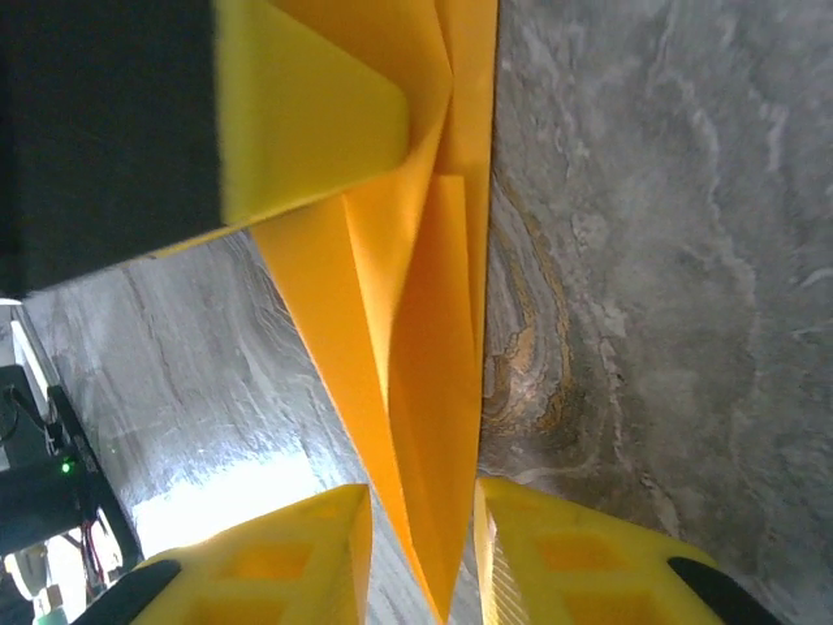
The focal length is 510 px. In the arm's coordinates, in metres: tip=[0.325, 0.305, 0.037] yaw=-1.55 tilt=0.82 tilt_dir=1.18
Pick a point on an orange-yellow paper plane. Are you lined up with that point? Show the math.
Orange-yellow paper plane: pixel (378, 266)
Where the gripper would land if lowered straight down: (494, 466)
Offset right in the picture ≈ -0.024 m
Offset up in the picture ≈ 0.043 m
Picture right, in the arm's axes = (cos(yaw), sin(yaw)) = (cos(-1.55), sin(-1.55)) = (0.021, -1.000)
Picture up, in the arm's axes = (-sin(yaw), cos(yaw)) = (1.000, 0.021)
Move = offset right · picture right + offset up · picture up = -0.024 · (0.021, -1.000) + 0.043 · (1.000, 0.021) = (0.042, 0.025) m
New position = tip + move = (0.325, 0.305) + (0.042, 0.025) = (0.367, 0.330) m
Distance to move = √(0.042² + 0.025²) = 0.049 m
Lined up (within 0.02 m)? 0.049 ≥ 0.02, so no
